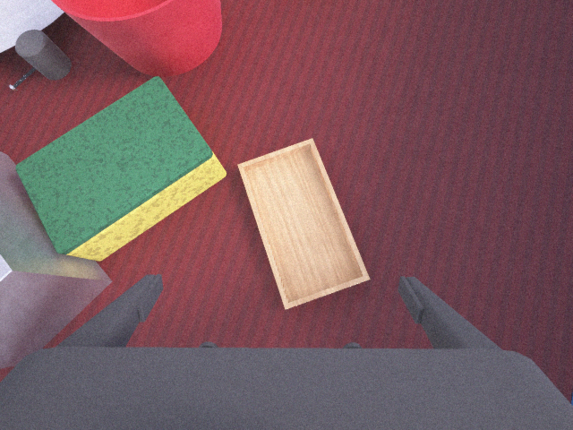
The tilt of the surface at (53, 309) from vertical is 0°.
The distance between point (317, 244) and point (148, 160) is 4.4 in.
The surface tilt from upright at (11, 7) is 90°.
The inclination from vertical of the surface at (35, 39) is 90°.
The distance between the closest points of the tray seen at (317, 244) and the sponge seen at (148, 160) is 0.4 in.
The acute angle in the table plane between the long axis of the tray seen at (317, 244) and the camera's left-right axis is 71°.
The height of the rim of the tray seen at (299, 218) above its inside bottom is 0.3 in.
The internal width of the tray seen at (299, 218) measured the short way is 1.8 in.
